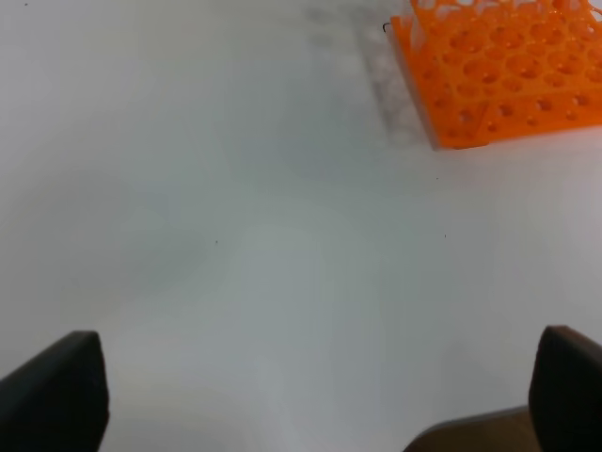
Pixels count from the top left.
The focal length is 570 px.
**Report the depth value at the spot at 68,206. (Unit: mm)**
426 millimetres

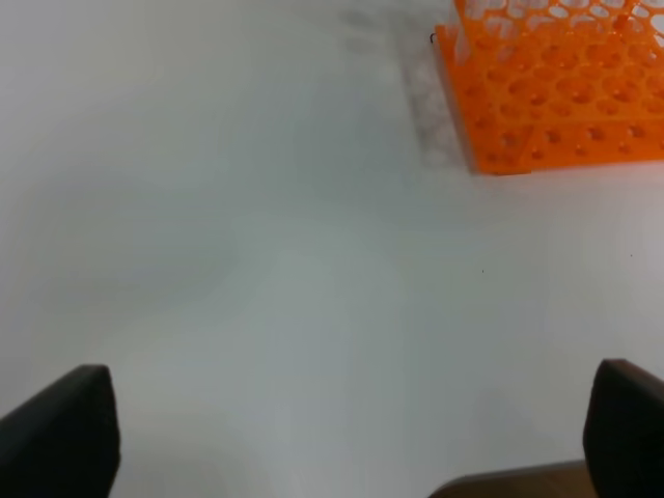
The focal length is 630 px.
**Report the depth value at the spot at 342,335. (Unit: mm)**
389 millimetres

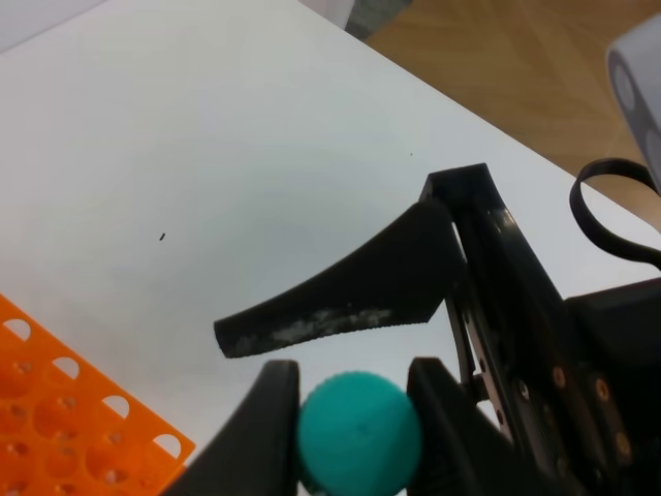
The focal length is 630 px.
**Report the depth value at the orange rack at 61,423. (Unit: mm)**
332 millimetres

